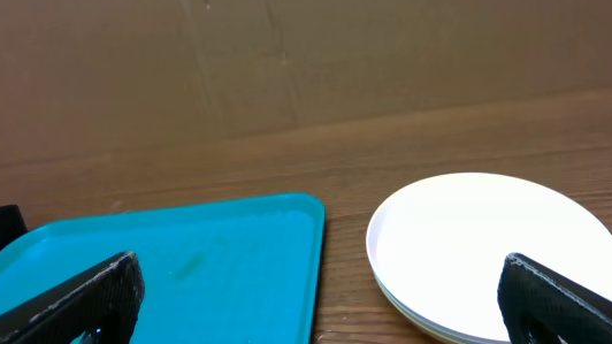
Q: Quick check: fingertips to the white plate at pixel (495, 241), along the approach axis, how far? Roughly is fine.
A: Approximately 0.19 m.
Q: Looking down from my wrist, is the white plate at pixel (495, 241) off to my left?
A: No.
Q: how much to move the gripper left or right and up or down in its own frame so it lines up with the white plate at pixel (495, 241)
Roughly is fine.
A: 0.15 m to the right / 0.15 m down.
